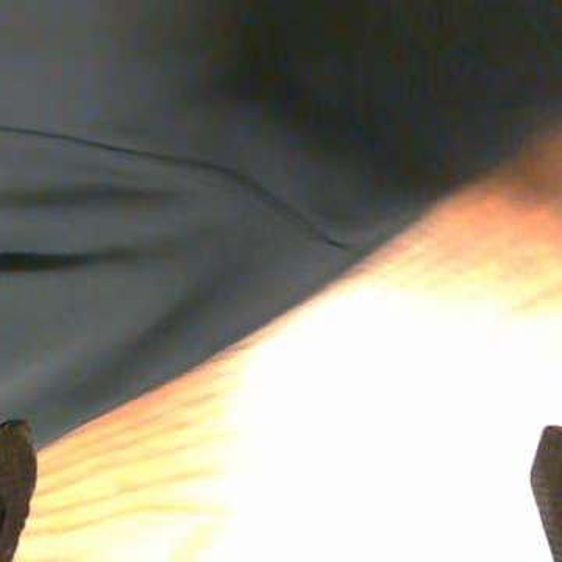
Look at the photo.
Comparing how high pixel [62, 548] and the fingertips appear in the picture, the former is lower.
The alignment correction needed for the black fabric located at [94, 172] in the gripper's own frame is 6.4 centimeters left and 3.3 centimeters up.
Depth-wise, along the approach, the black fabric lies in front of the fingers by 9.7 centimeters.
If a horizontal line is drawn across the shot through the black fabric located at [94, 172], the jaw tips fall below it.
